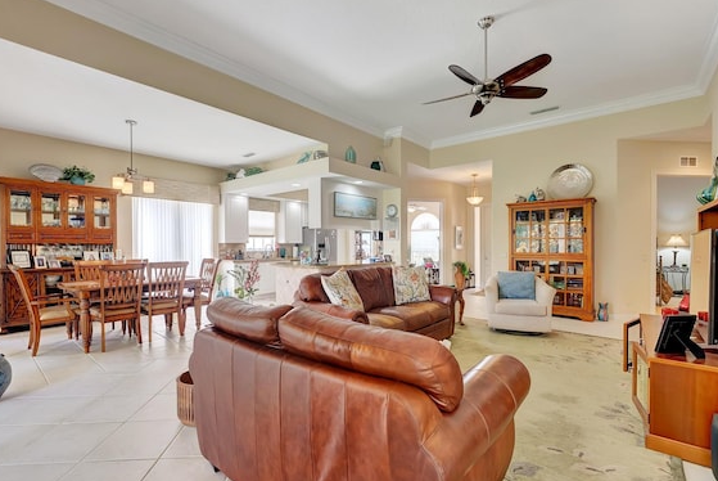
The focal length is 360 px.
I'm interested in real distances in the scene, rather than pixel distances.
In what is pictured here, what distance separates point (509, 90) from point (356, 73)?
1857mm

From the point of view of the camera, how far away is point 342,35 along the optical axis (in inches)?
145

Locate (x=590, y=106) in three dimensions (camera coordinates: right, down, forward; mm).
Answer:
(3590, -2083, 5659)

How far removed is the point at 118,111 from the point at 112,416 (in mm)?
3514

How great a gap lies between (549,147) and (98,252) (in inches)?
299

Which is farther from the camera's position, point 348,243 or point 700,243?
point 348,243

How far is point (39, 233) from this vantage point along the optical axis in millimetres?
4964

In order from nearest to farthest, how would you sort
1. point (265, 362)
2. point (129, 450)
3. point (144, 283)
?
point (265, 362) < point (129, 450) < point (144, 283)

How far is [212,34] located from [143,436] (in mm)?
3608

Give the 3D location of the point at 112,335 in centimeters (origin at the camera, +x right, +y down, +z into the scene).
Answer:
(-321, 123, 454)

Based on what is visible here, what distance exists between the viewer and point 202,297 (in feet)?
16.6

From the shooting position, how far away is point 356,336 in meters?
1.23

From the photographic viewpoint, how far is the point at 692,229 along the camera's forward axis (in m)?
8.13

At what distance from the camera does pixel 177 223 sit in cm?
679

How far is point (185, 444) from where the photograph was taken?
2079 millimetres

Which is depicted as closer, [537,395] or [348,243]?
[537,395]

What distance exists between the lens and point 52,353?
375 cm

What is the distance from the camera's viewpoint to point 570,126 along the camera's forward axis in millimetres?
5965

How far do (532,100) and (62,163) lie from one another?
7142mm

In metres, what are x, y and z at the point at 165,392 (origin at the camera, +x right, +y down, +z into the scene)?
(-1.56, 1.22, 2.80)

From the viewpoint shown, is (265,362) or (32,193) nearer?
(265,362)

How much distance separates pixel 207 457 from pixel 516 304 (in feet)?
13.1

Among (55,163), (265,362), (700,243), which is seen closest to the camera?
(265,362)
